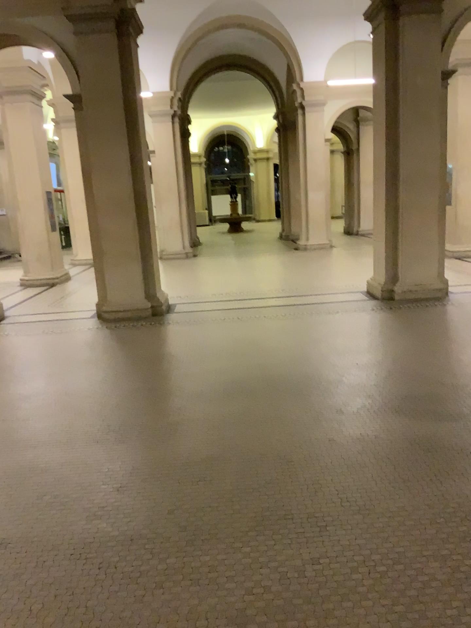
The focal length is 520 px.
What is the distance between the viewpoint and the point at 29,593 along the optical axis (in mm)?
2275

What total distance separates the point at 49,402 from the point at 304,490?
2.50 m

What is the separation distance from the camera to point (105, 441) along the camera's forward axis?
12.1 ft

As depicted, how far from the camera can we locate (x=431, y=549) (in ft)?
7.89

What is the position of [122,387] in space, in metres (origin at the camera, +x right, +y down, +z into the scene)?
(-1.00, 0.72, 4.69)

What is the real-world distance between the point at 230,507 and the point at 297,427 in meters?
1.06

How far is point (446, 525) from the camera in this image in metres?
2.57

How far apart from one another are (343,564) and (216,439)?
57.0 inches

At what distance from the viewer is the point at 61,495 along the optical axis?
305 cm

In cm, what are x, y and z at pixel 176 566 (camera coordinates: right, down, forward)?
(-26, 119, 239)

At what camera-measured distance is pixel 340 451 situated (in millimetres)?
3355

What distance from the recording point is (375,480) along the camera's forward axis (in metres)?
2.99

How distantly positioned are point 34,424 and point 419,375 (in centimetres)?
322

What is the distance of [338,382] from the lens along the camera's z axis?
452cm

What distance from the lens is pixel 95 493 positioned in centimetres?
305

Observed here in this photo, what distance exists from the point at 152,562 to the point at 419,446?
72.3 inches

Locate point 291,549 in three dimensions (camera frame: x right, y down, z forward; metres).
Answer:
(0.27, 1.14, 2.46)
